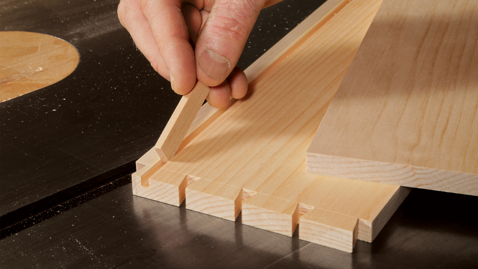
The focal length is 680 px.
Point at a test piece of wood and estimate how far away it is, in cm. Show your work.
Position in the image: (180, 121)
Edges: (161, 160), (202, 84)
Span in pixels = √((202 - 161)² + (160 - 84)²) = 86 px
Actual span ≈ 4.6 cm
Depth = focal length × actual span / span in pixels = 680 × 4.6 / 86 = 36.4 cm
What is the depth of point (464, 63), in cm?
40.5
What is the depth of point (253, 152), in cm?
36.2
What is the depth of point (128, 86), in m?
0.477
